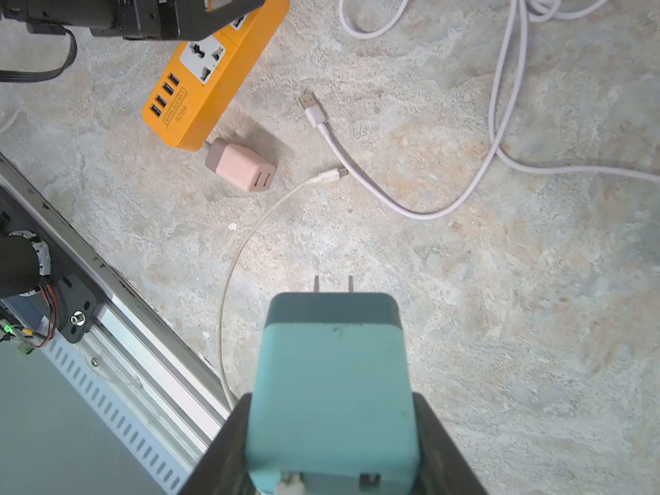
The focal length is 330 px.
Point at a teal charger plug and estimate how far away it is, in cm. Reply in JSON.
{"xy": [331, 427], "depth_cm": 7.2}
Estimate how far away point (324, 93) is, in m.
0.287
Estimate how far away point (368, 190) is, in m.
0.284
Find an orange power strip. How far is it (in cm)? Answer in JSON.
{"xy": [208, 67], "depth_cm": 28.0}
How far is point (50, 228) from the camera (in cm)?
37.8
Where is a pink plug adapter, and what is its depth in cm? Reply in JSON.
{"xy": [234, 161], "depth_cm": 26.9}
